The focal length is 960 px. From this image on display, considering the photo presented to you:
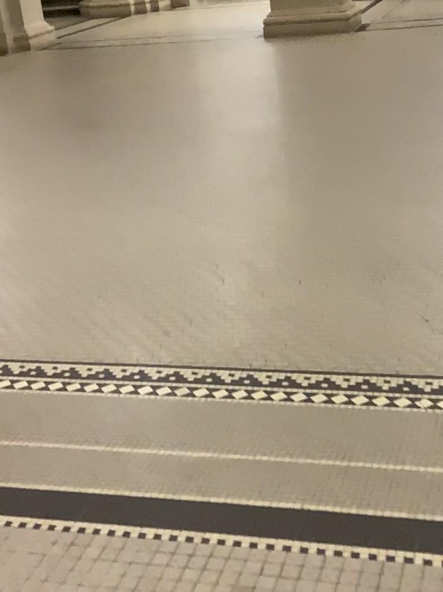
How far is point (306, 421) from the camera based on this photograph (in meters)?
2.74

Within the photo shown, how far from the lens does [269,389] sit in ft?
9.65

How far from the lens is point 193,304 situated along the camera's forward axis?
3638mm

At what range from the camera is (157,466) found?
262 centimetres

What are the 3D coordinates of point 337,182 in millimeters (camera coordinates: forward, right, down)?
(4915, 602, -588)

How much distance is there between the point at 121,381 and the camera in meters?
3.12

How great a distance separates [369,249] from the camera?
3.96 m

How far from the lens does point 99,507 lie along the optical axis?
8.11ft

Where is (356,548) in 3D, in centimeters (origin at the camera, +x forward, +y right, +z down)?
(217, 30, 57)

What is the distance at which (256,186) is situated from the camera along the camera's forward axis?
4.98 metres

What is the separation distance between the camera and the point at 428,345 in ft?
10.1

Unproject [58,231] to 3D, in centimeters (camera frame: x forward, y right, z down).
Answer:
(462, -78, -31)
